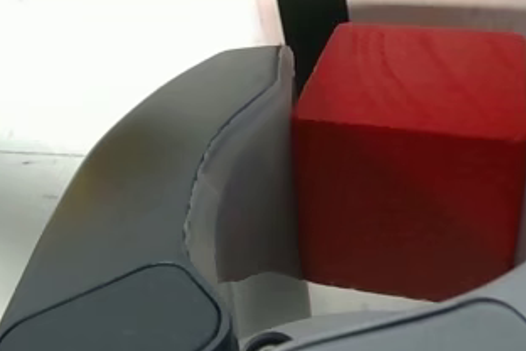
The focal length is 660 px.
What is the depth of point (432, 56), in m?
0.13
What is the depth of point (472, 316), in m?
0.06
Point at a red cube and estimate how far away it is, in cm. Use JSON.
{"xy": [413, 151], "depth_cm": 10.9}
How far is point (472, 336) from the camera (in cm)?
6.0
